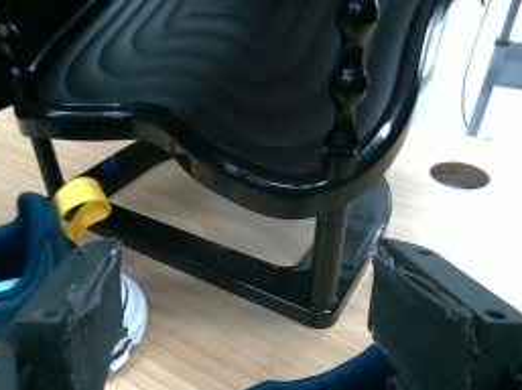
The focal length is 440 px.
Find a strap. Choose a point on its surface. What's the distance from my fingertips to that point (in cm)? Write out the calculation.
Where the fingertips would meet: pixel (242, 268), depth ~ 11.2 cm
Strap: pixel (82, 204), depth ~ 22.5 cm
Forward = object depth - fingertip depth = 22.5 - 11.2 = 11.3 cm
Right of the fingertips ~ -7.3 cm
Down from the fingertips ~ -2.6 cm
Total distance = sqrt(forward**2 + right**2 + down**2) = sqrt(11.3**2 + (-7.3)**2 + (-2.6)**2) = 13.7 cm
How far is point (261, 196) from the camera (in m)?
0.223
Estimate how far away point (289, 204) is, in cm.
21.9
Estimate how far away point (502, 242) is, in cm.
32.5
